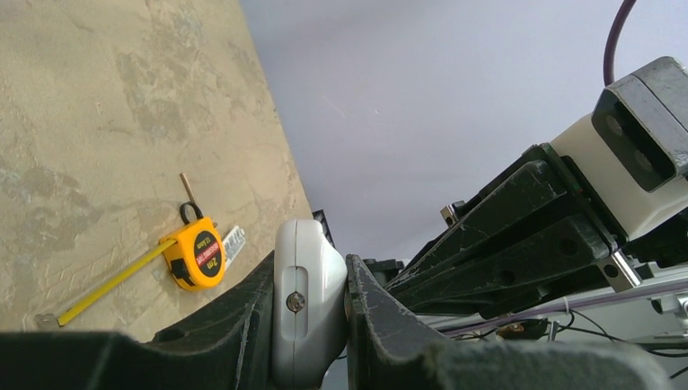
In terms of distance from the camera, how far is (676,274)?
2.266ft

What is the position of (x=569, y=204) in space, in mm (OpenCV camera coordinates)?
(107, 4, 183)

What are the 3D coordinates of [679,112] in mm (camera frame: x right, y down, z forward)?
(119, -29, 137)

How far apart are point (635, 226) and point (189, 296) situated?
0.30 meters

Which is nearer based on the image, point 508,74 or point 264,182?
point 264,182

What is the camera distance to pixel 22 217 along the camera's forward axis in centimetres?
20.1

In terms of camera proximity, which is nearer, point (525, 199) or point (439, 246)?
point (525, 199)

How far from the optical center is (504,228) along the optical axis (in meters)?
0.19

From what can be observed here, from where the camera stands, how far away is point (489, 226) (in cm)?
19.8

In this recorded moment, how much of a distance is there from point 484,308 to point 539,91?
22.62 inches

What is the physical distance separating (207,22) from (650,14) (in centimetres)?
68.8

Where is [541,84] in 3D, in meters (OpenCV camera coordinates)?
(0.343, -0.192, 0.674)

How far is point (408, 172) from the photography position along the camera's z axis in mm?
747

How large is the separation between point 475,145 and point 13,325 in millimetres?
687

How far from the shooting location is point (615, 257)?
0.581 feet

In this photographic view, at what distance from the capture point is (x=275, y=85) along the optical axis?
0.73m

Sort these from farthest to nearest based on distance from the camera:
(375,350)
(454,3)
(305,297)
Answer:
(454,3) > (305,297) > (375,350)

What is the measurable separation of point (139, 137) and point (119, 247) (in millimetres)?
98

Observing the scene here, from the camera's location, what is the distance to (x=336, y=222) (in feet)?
2.61

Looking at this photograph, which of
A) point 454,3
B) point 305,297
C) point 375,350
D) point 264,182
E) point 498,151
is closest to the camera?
point 375,350

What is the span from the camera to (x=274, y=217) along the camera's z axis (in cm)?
54.3

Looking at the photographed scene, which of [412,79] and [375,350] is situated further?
[412,79]

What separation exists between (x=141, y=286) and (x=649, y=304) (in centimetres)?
86.1
